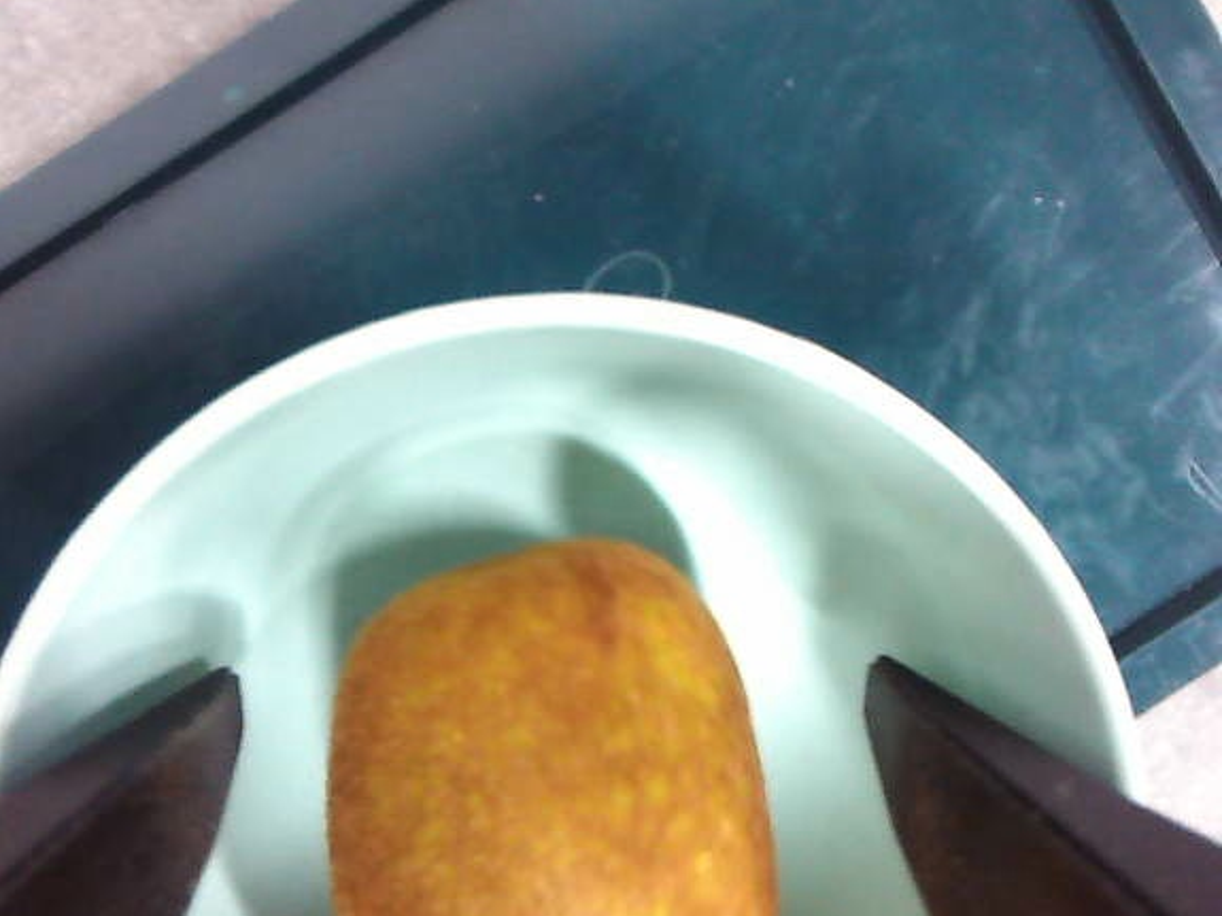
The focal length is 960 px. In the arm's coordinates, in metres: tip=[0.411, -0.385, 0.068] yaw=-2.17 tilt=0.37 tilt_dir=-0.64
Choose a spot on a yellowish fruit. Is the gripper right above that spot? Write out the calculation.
Yellowish fruit: pixel (555, 766)
Spot straight below the gripper: (565, 689)
Gap right in the image ≈ -0.001 m
Gap up in the image ≈ -0.006 m
Image right, in the arm's axes = (cos(yaw), sin(yaw)) = (cos(-2.17), sin(-2.17)) = (-0.564, -0.826)
Image up, in the arm's axes = (-sin(yaw), cos(yaw)) = (0.826, -0.564)
Move = gap right * image right + gap up * image up = -0.001 * (-0.564, -0.826) + (-0.006) * (0.826, -0.564) = (-0.004, 0.004) m
New position = tip + move = (0.411, -0.385) + (-0.004, 0.004) = (0.407, -0.381) m
Distance to move = sqrt((-0.004)^2 + 0.004^2) = 0.006 m
Lined up (within 0.02 m)? 0.006 < 0.02, so yes
